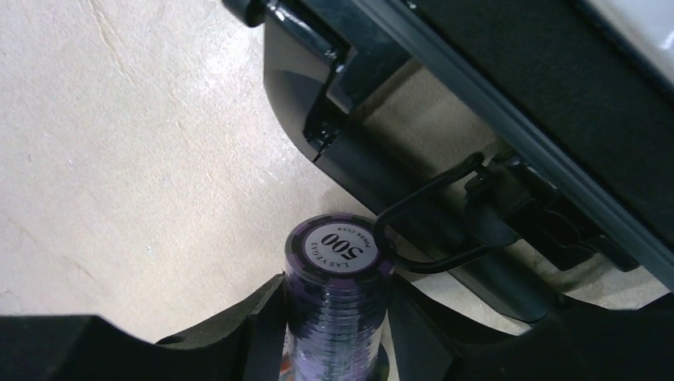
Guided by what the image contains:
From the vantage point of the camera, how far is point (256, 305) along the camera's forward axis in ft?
0.325

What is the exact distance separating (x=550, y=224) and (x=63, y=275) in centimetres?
29.3

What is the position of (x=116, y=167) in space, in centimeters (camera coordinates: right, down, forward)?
(-11.0, -1.3, 16.5)

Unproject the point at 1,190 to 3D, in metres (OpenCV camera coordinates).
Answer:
(-0.203, -0.002, 0.204)

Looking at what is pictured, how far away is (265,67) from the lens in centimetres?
8.5

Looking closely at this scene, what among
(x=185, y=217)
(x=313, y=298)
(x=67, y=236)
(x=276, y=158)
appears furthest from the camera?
(x=67, y=236)

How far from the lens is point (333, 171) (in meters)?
0.109

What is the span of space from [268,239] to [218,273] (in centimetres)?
4.6

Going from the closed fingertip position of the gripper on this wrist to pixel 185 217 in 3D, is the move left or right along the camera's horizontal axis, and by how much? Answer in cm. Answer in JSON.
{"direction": "left", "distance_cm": 7.6}

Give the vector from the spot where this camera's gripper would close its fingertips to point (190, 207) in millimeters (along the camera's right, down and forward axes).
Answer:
(-71, -30, 19)

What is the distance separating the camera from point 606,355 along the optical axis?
3.1cm

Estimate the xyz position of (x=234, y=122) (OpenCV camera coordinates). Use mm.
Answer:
(-42, -28, 134)

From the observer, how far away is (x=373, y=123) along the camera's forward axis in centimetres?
11.9

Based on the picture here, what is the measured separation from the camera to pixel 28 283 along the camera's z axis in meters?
0.258

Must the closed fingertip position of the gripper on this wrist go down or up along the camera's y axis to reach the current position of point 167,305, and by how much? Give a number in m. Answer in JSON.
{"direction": "down", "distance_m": 0.035}

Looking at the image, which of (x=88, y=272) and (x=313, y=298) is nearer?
(x=313, y=298)

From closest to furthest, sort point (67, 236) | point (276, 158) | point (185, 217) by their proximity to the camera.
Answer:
point (276, 158)
point (185, 217)
point (67, 236)

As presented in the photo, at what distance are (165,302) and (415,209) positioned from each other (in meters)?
0.185

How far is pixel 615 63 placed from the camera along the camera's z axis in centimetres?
4.7

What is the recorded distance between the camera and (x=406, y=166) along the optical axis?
10.5cm

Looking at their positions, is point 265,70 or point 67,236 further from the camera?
point 67,236

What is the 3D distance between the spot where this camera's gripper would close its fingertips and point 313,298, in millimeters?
35

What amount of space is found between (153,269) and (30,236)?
0.095 metres

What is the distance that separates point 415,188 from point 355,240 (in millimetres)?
31

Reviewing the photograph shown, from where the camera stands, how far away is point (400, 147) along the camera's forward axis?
121 millimetres

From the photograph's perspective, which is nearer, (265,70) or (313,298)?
(265,70)

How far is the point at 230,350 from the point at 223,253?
117 millimetres
